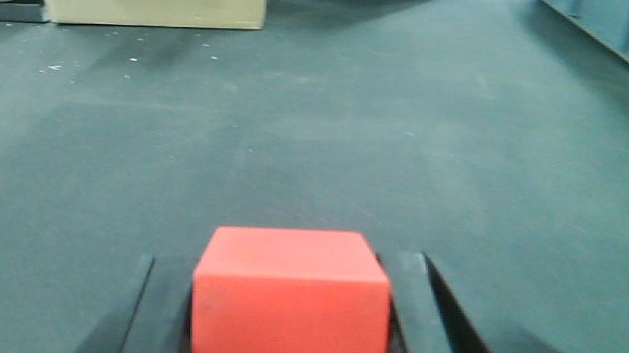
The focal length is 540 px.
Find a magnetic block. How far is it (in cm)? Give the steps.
Location: (292, 303)
Endpoints: (192, 324), (388, 324)
Span in the image = 388 − 192 = 196 px
Actual span ≈ 3.3 cm
Distance from the camera = focal length × actual span ÷ span in the image = 540 × 3.3 ÷ 196 = 9.1 cm
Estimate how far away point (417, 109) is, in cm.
79.8
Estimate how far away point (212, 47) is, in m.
1.037
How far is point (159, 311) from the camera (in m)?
0.088
